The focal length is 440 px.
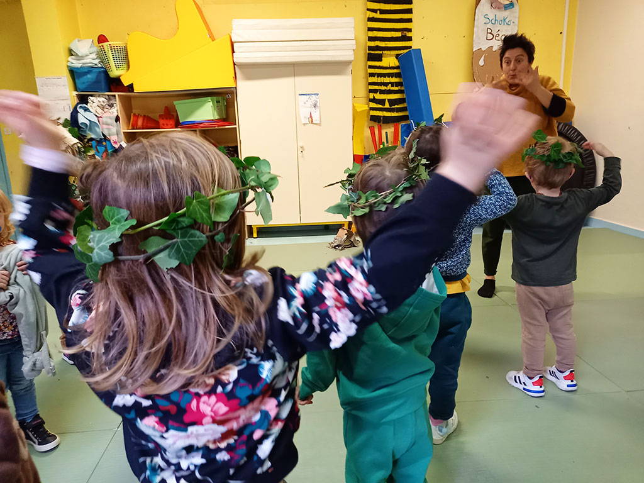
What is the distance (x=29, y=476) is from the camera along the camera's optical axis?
63cm

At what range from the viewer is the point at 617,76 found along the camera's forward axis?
4.78 m

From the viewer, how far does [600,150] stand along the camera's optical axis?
6.33 ft

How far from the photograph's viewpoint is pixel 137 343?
26.3 inches

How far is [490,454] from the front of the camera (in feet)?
5.36

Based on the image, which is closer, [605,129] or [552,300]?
[552,300]

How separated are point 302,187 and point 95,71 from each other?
249 centimetres

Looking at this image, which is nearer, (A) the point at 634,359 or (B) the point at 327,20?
(A) the point at 634,359

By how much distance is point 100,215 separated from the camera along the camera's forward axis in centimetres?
68

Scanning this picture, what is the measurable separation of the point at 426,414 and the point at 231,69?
14.4ft

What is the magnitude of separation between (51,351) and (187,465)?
224 cm

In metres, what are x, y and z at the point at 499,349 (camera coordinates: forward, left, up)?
(2.39, -0.96, -0.58)

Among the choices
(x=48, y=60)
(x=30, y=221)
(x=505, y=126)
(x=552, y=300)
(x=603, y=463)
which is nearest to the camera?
(x=505, y=126)

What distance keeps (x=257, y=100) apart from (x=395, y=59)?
171 centimetres

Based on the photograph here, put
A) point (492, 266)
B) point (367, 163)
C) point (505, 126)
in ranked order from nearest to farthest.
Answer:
point (505, 126) → point (367, 163) → point (492, 266)

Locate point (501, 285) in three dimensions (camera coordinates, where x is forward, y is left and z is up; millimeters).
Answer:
(3322, -1349, -333)

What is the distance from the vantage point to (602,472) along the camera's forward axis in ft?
4.99

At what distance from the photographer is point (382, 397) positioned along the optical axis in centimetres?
103

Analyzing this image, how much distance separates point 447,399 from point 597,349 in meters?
1.19

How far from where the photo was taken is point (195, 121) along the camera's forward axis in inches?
191

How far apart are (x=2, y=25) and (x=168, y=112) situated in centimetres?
208

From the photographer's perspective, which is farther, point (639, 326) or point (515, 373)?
point (639, 326)

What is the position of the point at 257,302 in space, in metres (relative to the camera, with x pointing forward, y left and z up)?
(0.67, 0.10, -0.09)
